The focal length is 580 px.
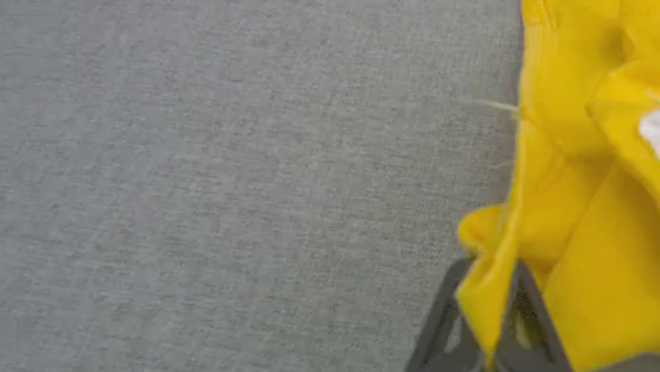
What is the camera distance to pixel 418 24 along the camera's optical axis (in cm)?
22.6

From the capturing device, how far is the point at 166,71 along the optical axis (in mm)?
229

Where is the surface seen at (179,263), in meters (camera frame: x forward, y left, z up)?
(0.180, 0.042, -0.023)

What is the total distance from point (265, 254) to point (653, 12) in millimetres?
160

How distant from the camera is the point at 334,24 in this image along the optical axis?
0.760ft

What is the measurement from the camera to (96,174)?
8.07 inches

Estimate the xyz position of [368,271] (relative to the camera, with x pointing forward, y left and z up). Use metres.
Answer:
(0.167, -0.011, -0.024)

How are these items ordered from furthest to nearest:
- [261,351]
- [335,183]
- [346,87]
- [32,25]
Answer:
[32,25] > [346,87] > [335,183] > [261,351]

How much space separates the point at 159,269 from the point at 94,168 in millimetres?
47

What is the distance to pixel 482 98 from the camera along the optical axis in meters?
0.198

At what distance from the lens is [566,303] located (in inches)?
4.72

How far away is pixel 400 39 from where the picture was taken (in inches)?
8.73

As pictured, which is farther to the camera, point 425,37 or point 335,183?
point 425,37

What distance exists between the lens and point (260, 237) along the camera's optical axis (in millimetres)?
180

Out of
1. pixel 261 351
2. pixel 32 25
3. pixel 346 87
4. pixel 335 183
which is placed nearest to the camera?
pixel 261 351

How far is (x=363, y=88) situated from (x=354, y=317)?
3.38 inches

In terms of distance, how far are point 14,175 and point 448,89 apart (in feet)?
0.469

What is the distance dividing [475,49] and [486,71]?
1.2 cm

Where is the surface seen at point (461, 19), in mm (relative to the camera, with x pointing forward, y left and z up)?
(224, -50, 65)

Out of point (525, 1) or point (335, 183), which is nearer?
point (335, 183)

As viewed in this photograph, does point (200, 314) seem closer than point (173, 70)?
Yes

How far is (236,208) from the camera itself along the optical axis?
0.616 ft

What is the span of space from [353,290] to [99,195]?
8.7 centimetres
